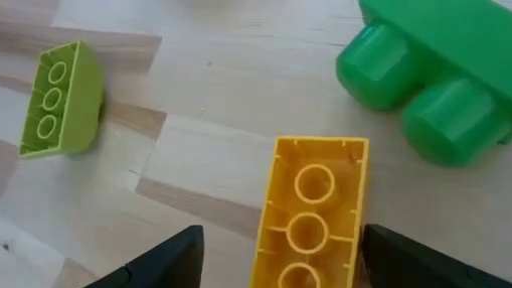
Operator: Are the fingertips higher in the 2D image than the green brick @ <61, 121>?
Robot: No.
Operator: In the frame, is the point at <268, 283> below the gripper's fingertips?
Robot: Yes.
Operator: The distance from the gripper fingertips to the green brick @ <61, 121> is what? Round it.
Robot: The fingertips are 5 in from the green brick @ <61, 121>.
